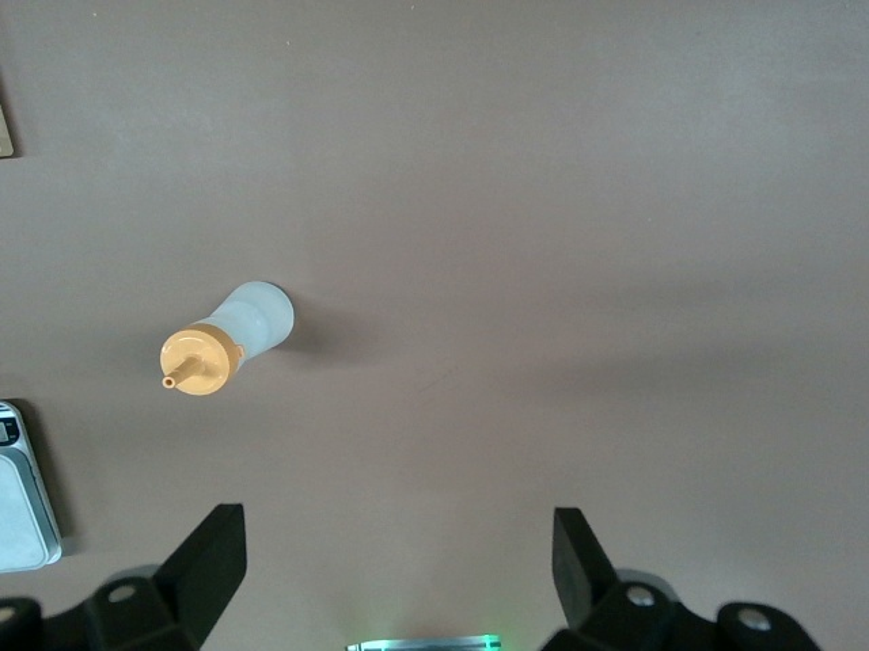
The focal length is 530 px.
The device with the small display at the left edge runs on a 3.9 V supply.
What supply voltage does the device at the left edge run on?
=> It runs on a 3.9 V supply.
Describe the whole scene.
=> A camera looks down on a plain greyish surface where a pale bottle with a yellow-orange top sits left of centre. A light-coloured device with a small display is partly in view at the left edge, and a bit of a beige object shows above it. Black gripper fingers reach in from the bottom corners, with a shiny, green-lit object between them at the bottom edge.
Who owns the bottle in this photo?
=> Can't tell from the photo.
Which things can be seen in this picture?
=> A bottle, a pale device with a small display, part of a beige object, a shiny green-lit object and two black gripper fingers on a plain surface.
How far do the arm's fingertips sit from the bottle located at column 228, row 339?
=> 286 millimeters
